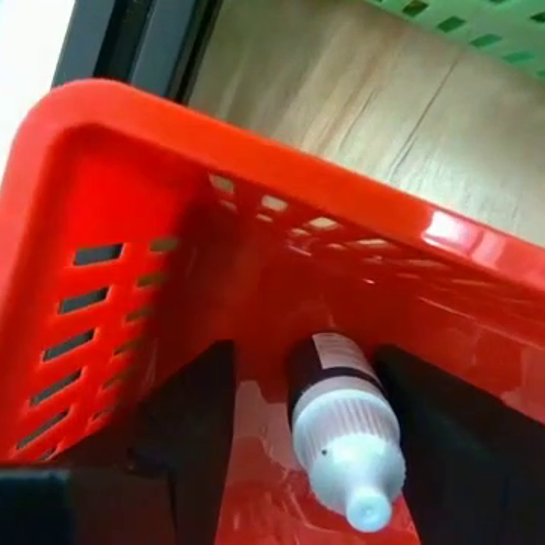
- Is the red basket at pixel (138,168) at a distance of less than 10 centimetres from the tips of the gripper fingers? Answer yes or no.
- Yes
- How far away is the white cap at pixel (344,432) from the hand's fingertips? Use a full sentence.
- From the end effector fingertips to the white cap at pixel (344,432) it is 3.8 centimetres.
